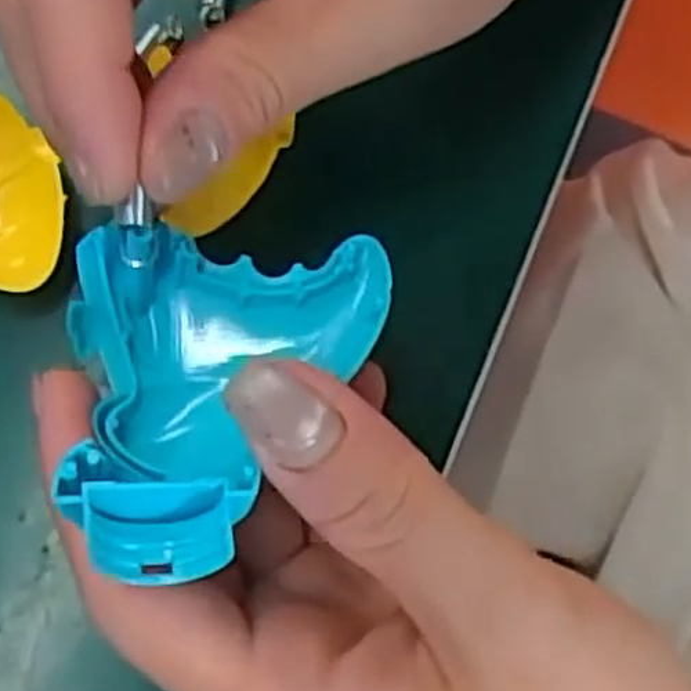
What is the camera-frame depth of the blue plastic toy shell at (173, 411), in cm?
17.4
